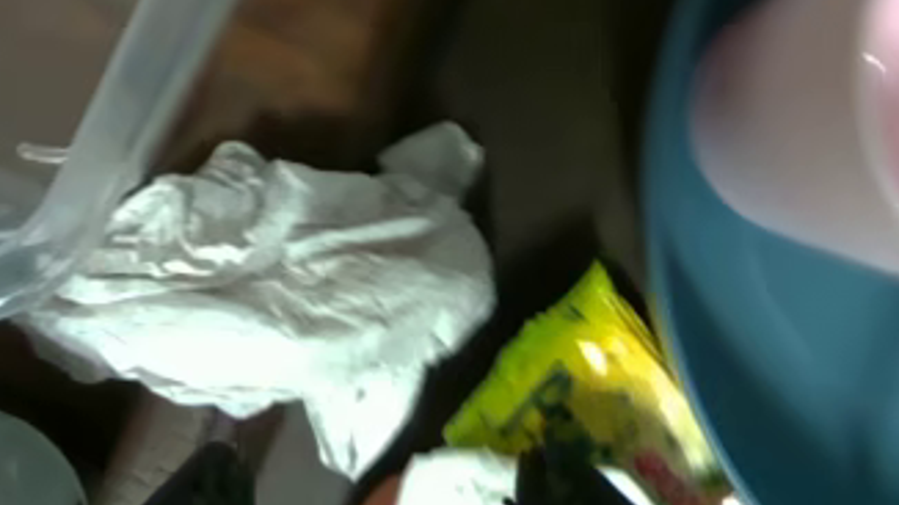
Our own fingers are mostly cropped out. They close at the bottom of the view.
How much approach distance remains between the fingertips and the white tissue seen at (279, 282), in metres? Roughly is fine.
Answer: 0.08 metres
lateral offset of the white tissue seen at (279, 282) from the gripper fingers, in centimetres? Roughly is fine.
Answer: Left: 2 centimetres
